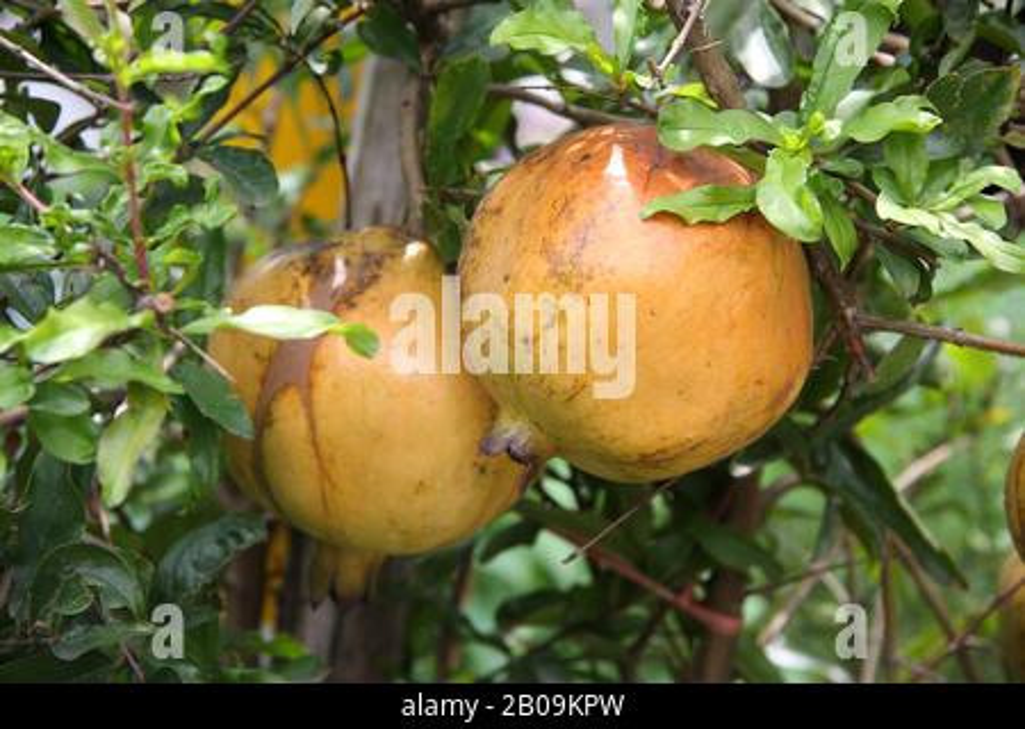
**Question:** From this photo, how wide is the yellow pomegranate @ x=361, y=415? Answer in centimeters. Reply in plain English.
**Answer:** Measured across, the yellow pomegranate @ x=361, y=415 comes to 9.4 centimeters.

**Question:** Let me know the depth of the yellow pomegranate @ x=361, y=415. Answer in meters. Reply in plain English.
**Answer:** Looking through the camera, the yellow pomegranate @ x=361, y=415 is about 0.750 meters away.

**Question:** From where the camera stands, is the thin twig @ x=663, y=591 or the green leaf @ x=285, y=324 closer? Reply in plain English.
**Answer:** When the thin twig @ x=663, y=591 and the green leaf @ x=285, y=324 are compared by distance to the camera, the closer is the green leaf.

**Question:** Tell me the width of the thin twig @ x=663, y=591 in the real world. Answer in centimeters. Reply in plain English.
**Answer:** The width across the thin twig @ x=663, y=591 works out to 0.5 centimeters.

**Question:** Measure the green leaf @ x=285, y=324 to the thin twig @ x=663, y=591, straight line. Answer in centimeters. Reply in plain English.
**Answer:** The vector from the green leaf @ x=285, y=324 to the thin twig @ x=663, y=591 has a length of 31.5 centimeters.

